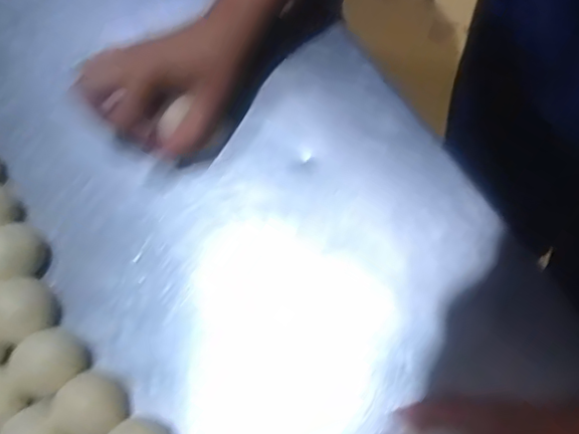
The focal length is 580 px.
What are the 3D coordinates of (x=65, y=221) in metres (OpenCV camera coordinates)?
(-0.162, 0.004, 0.443)

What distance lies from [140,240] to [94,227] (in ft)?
0.12

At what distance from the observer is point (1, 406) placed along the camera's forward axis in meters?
0.38

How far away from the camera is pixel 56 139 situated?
0.47 m

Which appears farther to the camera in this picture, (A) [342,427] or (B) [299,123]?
(B) [299,123]

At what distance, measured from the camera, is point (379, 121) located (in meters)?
0.44

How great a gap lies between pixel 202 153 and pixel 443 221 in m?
0.19

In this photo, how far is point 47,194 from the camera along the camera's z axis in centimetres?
45.4

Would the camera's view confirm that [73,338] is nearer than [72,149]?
Yes

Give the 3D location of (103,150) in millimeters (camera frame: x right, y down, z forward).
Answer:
(-142, -51, 466)

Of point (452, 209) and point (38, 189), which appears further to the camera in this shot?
point (38, 189)

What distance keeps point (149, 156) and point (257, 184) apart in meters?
0.09

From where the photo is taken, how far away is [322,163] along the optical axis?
0.43 metres

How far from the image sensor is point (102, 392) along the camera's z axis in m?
0.37

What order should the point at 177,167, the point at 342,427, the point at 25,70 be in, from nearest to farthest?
1. the point at 342,427
2. the point at 177,167
3. the point at 25,70

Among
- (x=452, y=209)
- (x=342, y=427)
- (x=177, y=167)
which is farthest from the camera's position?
(x=177, y=167)

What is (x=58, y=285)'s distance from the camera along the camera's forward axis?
421 millimetres

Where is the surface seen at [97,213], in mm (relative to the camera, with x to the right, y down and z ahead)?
(-140, -2, 444)

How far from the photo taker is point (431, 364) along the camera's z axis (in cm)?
37.1

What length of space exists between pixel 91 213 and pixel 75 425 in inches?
5.96

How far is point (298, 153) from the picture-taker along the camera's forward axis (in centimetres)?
43.5

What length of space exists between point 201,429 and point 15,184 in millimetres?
232

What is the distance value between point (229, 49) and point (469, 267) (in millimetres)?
228
